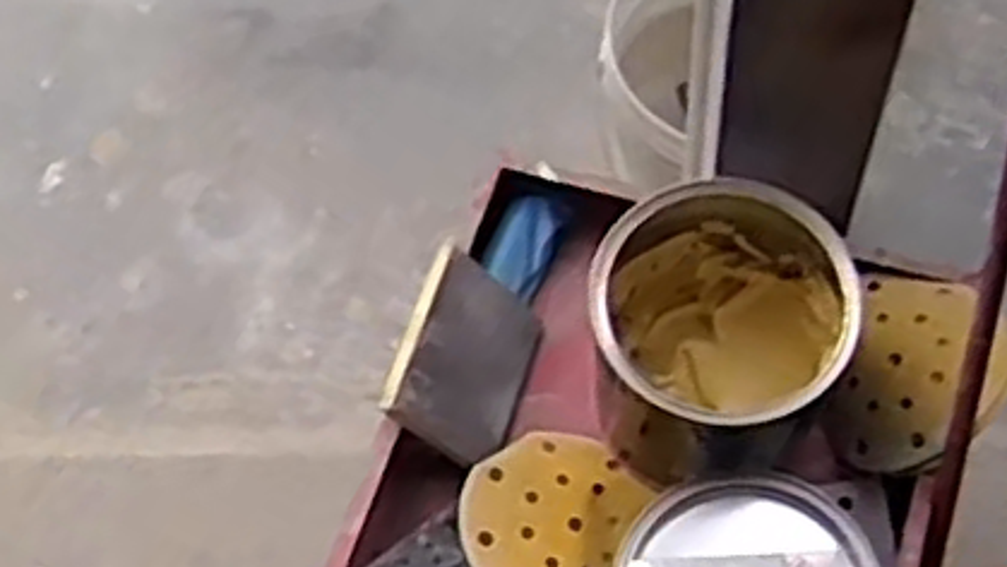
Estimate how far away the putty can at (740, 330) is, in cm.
88.4
